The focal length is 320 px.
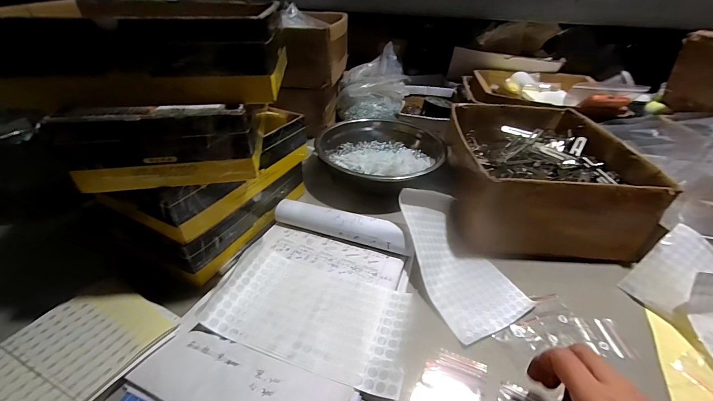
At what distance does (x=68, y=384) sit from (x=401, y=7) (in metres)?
0.89

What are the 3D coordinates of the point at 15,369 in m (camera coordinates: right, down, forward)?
(-0.310, 0.153, 0.288)

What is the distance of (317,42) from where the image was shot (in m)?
0.65

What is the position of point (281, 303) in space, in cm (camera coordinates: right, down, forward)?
(-9.1, 12.4, 38.4)

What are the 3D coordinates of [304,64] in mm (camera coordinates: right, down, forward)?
(-111, -293, 680)

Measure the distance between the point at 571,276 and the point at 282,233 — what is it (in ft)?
1.41

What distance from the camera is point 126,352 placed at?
1.016 feet

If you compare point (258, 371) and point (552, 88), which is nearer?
point (258, 371)

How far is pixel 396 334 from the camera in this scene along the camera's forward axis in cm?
35.3

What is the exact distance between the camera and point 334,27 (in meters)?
0.64

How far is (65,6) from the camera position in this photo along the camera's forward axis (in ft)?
1.26

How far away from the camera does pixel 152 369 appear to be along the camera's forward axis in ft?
1.02

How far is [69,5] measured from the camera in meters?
0.39

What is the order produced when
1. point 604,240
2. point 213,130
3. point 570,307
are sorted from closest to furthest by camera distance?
point 213,130, point 570,307, point 604,240

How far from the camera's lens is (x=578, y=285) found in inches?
17.49

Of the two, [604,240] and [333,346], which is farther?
[604,240]

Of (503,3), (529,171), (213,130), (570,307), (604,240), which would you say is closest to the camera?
(213,130)

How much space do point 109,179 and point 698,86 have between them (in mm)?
904

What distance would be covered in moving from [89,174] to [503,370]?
0.45 m

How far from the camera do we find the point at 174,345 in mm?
329

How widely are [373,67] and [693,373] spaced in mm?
790

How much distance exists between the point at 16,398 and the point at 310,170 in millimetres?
489

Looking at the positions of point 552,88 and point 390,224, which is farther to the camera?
point 552,88
